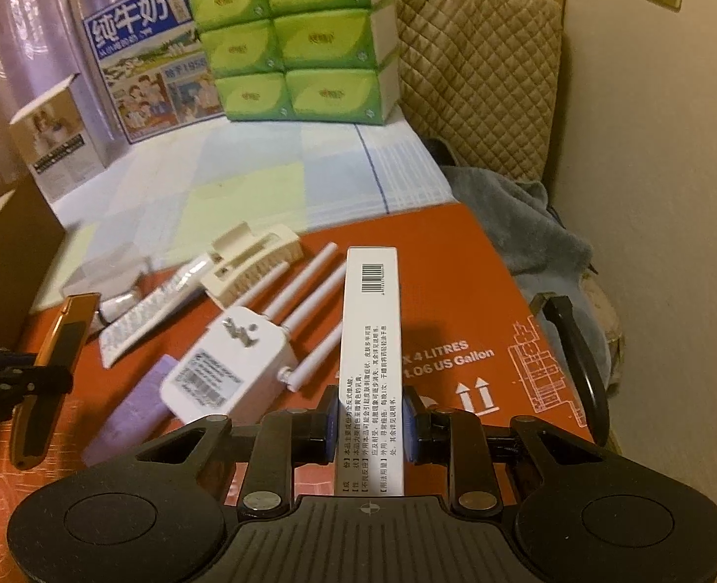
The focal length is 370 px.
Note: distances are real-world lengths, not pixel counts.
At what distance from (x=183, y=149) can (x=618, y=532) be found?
616mm

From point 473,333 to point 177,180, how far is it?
419 mm

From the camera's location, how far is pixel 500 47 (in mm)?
560

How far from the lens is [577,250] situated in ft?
1.944

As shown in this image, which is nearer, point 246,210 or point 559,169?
point 246,210

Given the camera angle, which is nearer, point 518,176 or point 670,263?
point 670,263

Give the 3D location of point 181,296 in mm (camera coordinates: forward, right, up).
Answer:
(285, -149, -3)

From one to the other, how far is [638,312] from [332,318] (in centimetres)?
70.5

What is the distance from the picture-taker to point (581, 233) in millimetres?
759

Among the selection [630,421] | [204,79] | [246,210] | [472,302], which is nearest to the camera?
[472,302]

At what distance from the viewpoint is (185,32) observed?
422 millimetres

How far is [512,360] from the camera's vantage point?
0.234 metres

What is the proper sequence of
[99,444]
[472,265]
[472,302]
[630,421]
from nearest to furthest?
[99,444], [472,302], [472,265], [630,421]

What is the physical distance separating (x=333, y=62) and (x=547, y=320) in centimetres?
38.4

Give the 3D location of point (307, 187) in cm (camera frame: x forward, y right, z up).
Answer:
(38.5, -5.6, 11.3)

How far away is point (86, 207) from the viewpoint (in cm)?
44.8

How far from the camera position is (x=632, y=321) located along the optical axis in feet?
2.090

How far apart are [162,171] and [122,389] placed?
34.6 cm

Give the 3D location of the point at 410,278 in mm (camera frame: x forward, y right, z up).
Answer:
(291, 42, 10)

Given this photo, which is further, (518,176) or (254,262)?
(518,176)

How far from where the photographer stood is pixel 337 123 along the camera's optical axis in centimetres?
47.3

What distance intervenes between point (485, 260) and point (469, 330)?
0.072 m

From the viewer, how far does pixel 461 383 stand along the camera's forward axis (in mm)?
229
